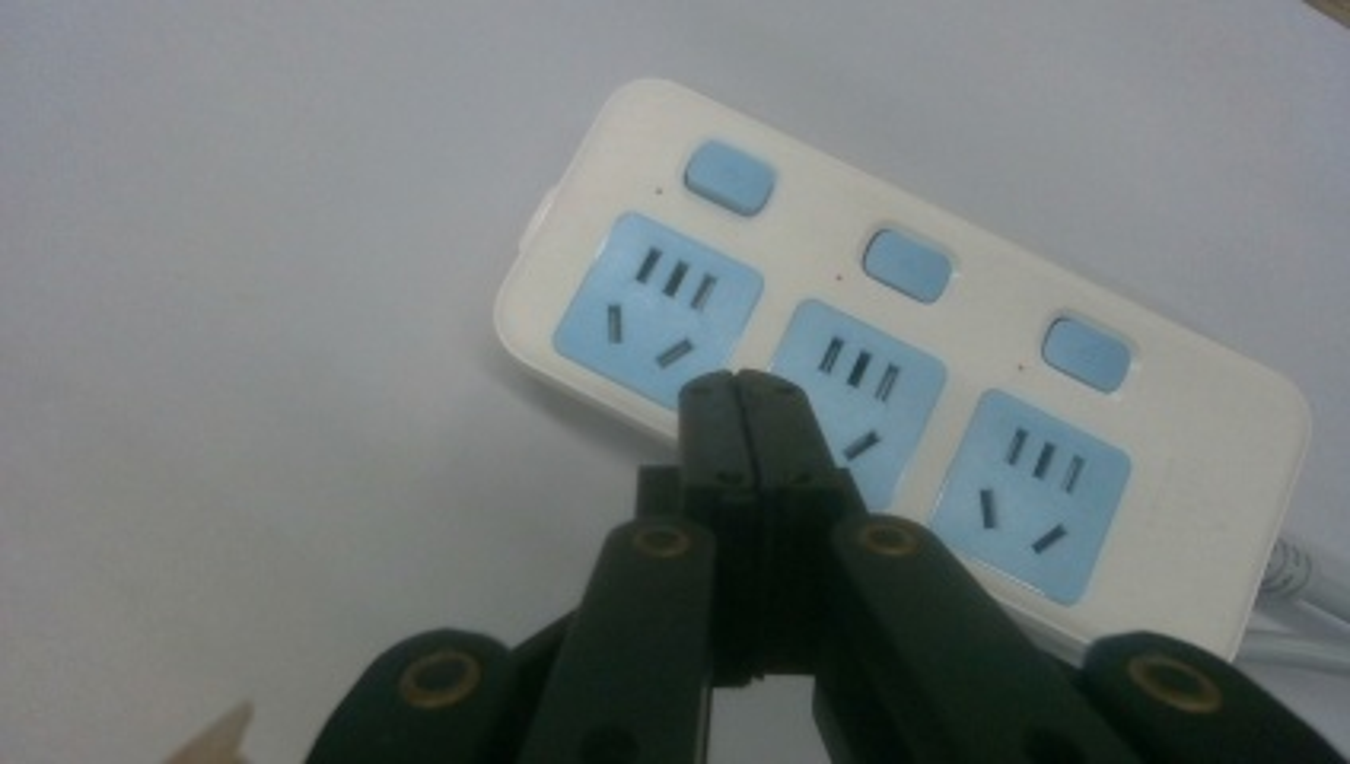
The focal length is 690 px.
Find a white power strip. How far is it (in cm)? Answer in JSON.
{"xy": [909, 367], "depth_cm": 14.3}
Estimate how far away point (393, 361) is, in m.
0.169
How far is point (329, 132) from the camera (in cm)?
17.6
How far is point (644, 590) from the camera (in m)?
0.065
